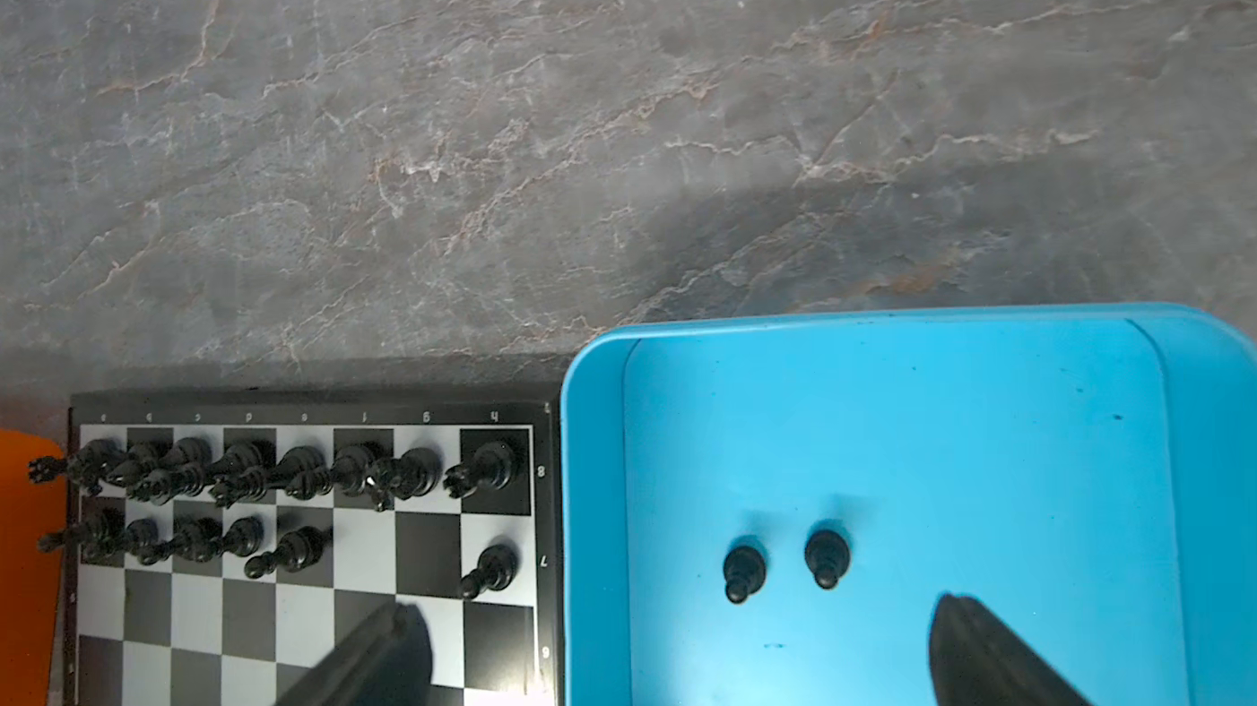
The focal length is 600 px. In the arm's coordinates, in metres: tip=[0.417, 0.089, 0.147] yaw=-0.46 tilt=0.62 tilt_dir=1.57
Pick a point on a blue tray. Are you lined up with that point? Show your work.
Blue tray: pixel (1232, 496)
Going straight down, the gripper lands at: (778, 463)
Error right in the picture ~ 0.119 m
Error up in the picture ~ 0.004 m
Picture right, in the arm's axes = (cos(yaw), sin(yaw)) = (cos(-0.46), sin(-0.46)) = (0.896, -0.444)
Picture up, in the arm's axes = (-sin(yaw), cos(yaw)) = (0.444, 0.896)
Move = error right * picture right + error up * picture up = 0.119 * (0.896, -0.444) + 0.004 * (0.444, 0.896) = (0.108, -0.049) m
New position = tip + move = (0.417, 0.089) + (0.108, -0.049) = (0.525, 0.040) m
Length of the move = sqrt(0.108**2 + (-0.049)**2) = 0.119 m
Lined up (within 0.02 m)? 0.119 >= 0.02, so no
